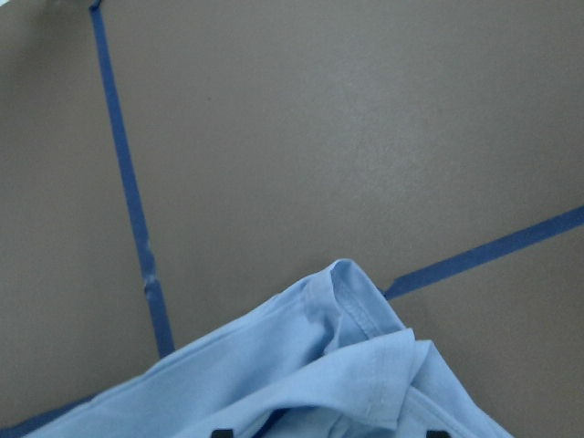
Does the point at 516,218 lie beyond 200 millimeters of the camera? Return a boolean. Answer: true
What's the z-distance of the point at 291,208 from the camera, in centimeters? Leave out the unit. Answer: 27.2
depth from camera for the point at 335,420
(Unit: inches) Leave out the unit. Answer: 7.8
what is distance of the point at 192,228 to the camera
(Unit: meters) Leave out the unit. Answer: 0.278
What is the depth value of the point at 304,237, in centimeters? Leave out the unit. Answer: 26.1
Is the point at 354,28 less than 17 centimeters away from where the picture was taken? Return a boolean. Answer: false
